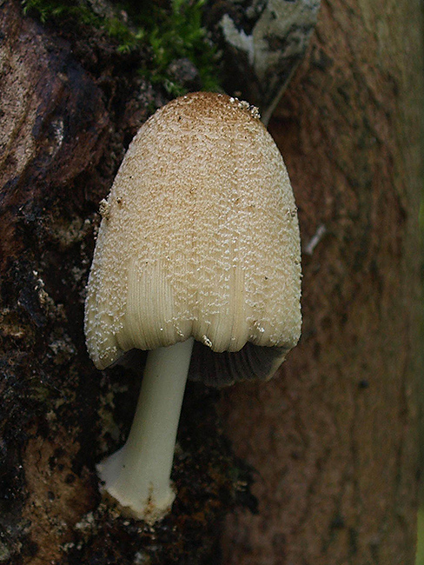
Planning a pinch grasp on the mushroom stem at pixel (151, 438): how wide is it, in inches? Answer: 0.3 in wide.
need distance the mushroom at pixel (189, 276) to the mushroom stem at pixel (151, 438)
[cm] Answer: Close to 3.0 cm.
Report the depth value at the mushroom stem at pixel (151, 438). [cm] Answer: Around 12.7 cm.
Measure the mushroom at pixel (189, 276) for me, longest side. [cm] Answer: 6.0 cm.
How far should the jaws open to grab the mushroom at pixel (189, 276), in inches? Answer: My estimate is 1.1 in.
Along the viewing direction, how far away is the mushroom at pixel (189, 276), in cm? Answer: Roughly 11.0 cm.
